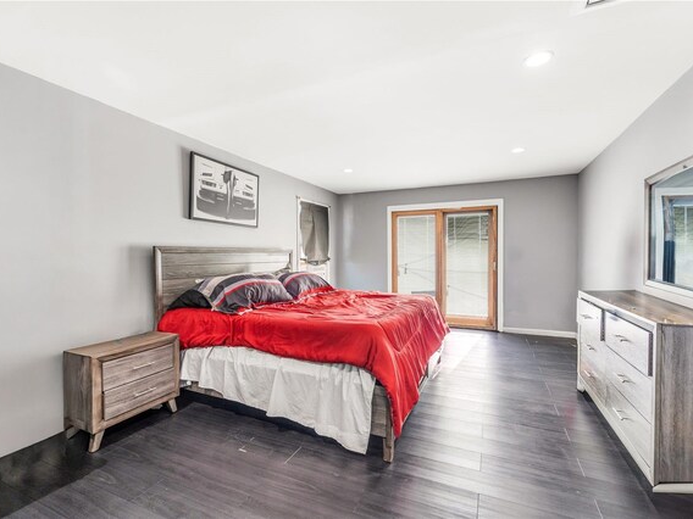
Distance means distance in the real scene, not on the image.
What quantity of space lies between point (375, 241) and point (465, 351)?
249 cm

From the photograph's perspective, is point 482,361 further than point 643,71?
Yes

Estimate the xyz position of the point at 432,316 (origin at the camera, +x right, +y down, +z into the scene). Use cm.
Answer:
(85, 56, 305)

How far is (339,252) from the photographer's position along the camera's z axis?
19.4 feet

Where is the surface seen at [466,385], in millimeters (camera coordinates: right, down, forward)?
(1129, 1179, 2887)

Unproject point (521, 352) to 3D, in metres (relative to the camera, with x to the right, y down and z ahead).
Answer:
(2.15, 1.14, 3.76)

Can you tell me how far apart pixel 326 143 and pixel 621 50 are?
2.33 meters

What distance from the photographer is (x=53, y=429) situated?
7.15 feet

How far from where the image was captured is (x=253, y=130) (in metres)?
2.94

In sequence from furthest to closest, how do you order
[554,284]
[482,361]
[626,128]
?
[554,284] > [482,361] > [626,128]

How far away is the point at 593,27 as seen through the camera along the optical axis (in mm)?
1526

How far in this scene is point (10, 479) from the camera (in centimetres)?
188

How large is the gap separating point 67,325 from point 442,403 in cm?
281

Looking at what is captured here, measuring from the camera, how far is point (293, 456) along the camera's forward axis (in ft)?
6.51

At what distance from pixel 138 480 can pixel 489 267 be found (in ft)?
15.6

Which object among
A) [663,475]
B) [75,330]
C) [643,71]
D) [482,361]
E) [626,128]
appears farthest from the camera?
[482,361]

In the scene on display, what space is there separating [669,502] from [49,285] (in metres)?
3.71

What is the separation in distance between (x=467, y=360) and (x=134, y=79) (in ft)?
12.8

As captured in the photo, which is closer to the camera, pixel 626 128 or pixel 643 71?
pixel 643 71

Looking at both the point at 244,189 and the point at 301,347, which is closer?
the point at 301,347

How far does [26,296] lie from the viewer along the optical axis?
2.05 m

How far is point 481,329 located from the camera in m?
4.90

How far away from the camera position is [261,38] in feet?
5.51
